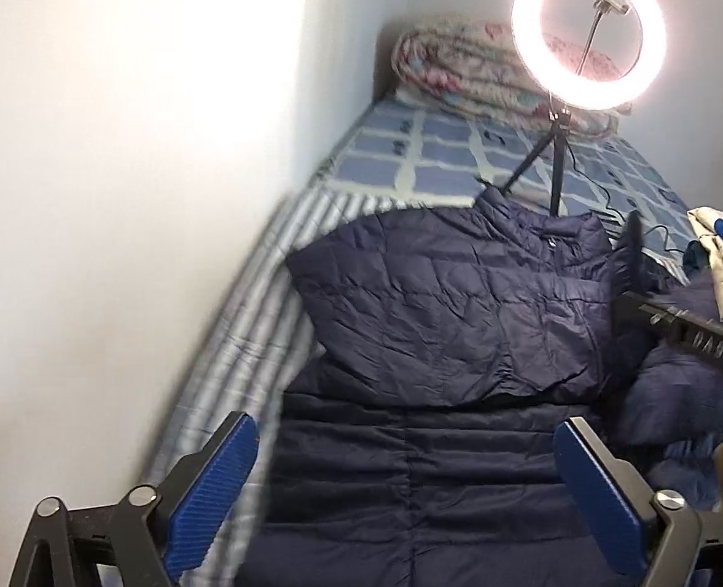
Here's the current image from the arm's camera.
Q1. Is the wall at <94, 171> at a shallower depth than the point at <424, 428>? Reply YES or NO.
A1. YES

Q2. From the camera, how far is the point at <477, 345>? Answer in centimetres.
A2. The point at <477, 345> sits about 35.7 centimetres away.

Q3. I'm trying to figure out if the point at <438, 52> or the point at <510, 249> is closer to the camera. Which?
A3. The point at <510, 249>, I think.

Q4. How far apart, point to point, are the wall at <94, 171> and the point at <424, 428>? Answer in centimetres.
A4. They're about 31.1 centimetres apart.

